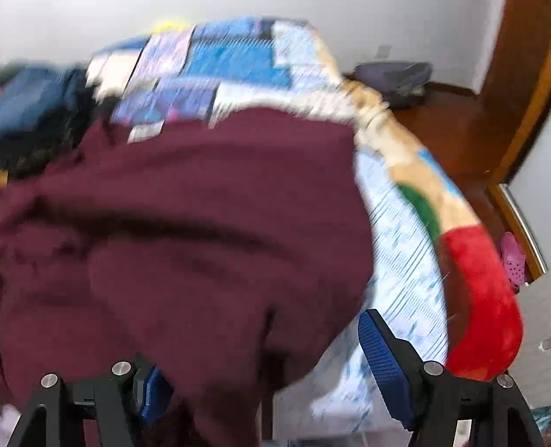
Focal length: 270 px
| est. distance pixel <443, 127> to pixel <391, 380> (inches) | 64.3 |
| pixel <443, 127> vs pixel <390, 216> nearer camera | pixel <390, 216> |
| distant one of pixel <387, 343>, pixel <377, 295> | pixel <377, 295> |
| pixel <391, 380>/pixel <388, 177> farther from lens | pixel <388, 177> |
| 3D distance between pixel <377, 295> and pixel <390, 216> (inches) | 2.6 |
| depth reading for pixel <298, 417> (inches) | 5.6 |
